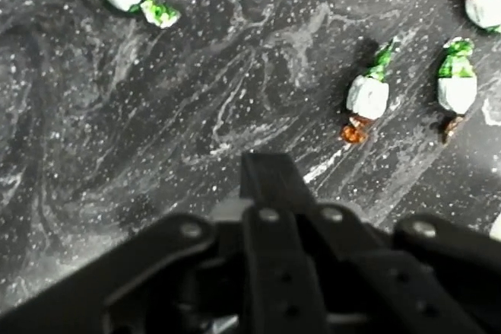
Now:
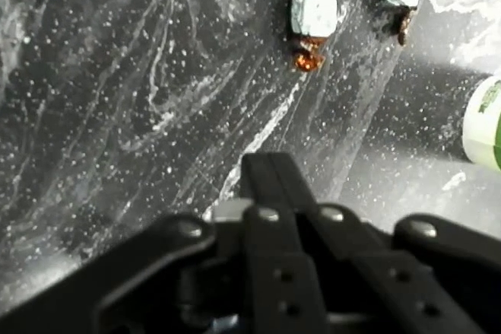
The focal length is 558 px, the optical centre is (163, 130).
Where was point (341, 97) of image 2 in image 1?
[377, 173]
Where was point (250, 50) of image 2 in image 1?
[306, 113]
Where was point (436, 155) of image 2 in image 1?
hidden
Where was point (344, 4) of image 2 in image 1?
[399, 96]
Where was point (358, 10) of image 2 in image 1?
[411, 104]
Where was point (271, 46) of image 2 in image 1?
[325, 114]
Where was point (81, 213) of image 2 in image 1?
[138, 200]
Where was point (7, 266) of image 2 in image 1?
[75, 221]
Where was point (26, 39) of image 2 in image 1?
[136, 61]
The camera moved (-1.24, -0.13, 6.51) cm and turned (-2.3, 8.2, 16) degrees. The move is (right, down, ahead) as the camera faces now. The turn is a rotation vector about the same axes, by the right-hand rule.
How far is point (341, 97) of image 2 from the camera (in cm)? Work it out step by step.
In image 1: (377, 173)
Lens distortion: small
With the camera's turn undone = (377, 173) rotated by (2.3, -8.2, -16) degrees = (291, 102)
Parallax in x = 291 − 341 = -50 px
Pixels from centre = 291 − 163 = 128 px
Depth = (focal length × move right − pixels from centre × move ahead) / parallax = (558 × (-1.24) − 128 × 6.51) / (-50) = (-691.92 − 833.28) / (-50) = -1525.2 / (-50) = 30.5 cm
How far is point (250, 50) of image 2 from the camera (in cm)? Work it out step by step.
In image 1: (306, 113)
Lens distortion: small
With the camera's turn undone = (306, 113) rotated by (2.3, -8.2, -16) degrees = (212, 64)
Parallax in x = 212 − 250 = -38 px
Pixels from centre = 212 − 163 = 49 px
Depth = (focal length × move right − pixels from centre × move ahead) / parallax = (558 × (-1.24) − 49 × 6.51) / (-38) = (-691.92 − 318.99) / (-38) = -1010.91 / (-38) = 26.6 cm
